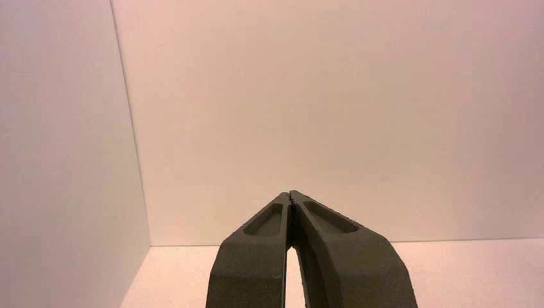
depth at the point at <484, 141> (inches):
23.9
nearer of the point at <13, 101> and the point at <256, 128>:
point at <13, 101>
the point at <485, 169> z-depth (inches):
24.9
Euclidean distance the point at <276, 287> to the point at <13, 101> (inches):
15.4
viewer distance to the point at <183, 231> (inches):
26.2
